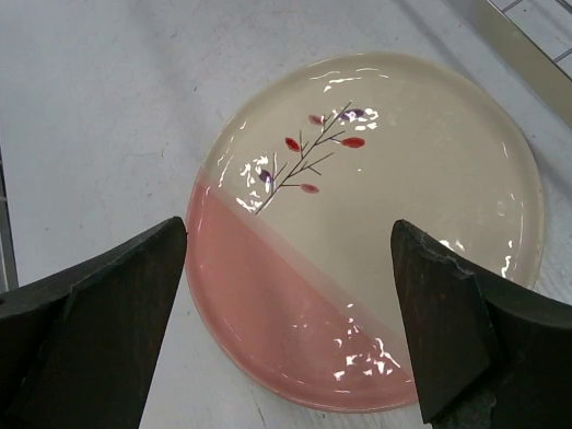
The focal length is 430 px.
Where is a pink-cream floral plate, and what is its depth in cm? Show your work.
Pixel: (360, 142)
Opposite edges: (226, 353), (489, 98)
Apparent size = √((489 - 226)² + (353 - 98)²) = 366 px
Real size ≈ 21.2 cm
Distance = focal length · real size / apparent size = 430 · 21.2 / 366 = 24.9 cm
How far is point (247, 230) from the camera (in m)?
0.272
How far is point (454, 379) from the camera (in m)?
0.089
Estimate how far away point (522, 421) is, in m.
0.066
